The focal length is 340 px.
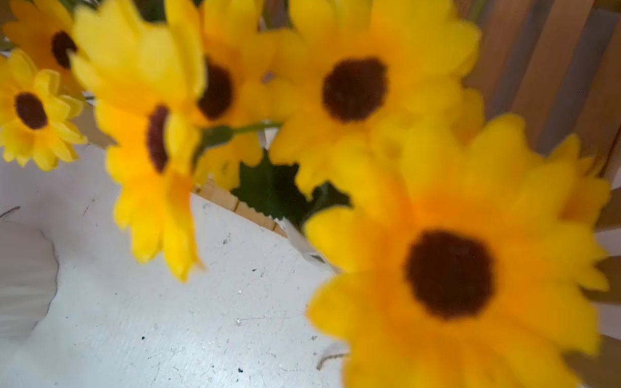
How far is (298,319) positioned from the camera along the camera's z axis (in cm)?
22.7

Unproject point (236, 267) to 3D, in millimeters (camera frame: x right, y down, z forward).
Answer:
(-54, 51, 244)

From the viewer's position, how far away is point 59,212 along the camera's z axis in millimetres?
288

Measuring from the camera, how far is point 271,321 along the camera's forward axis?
231 mm

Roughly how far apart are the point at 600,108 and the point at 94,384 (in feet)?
1.241

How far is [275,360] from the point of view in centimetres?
22.5

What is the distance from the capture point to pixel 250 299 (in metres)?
0.237

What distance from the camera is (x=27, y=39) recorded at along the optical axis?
120mm

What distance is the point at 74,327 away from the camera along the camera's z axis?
26.3cm

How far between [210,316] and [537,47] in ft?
0.870

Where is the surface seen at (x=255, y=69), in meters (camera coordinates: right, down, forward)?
(-0.011, -0.023, 0.071)

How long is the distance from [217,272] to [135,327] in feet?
0.259

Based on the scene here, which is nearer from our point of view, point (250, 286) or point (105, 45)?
point (105, 45)

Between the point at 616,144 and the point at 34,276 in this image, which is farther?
the point at 34,276

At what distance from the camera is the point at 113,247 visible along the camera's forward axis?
10.61 inches

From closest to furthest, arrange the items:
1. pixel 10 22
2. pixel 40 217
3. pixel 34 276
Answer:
pixel 10 22 < pixel 34 276 < pixel 40 217

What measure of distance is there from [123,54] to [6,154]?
9.7cm

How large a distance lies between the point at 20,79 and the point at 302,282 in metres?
0.176

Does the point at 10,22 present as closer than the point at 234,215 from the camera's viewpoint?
Yes

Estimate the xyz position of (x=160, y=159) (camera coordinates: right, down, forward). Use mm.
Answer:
(-27, -5, 60)

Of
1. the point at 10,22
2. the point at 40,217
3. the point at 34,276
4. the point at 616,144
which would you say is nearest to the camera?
the point at 10,22

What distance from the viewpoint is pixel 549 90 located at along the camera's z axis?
0.208 meters
